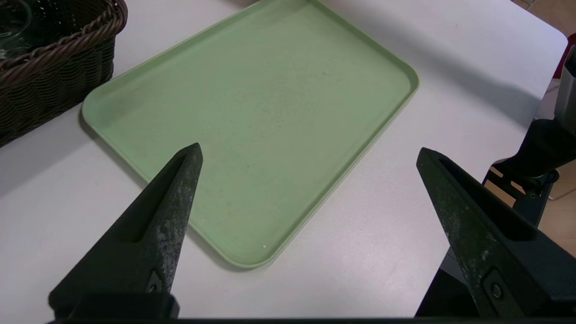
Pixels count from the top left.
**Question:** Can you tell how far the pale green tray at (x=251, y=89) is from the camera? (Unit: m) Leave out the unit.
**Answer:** 0.376

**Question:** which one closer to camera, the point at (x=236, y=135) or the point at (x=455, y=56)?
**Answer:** point at (x=236, y=135)

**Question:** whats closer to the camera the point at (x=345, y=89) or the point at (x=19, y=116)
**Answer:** point at (x=19, y=116)

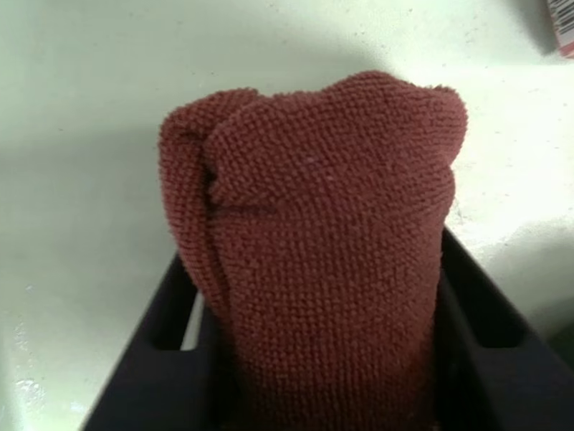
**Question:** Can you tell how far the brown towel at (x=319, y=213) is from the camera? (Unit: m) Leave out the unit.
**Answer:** 0.083

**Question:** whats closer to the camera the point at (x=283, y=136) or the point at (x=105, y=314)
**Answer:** point at (x=283, y=136)

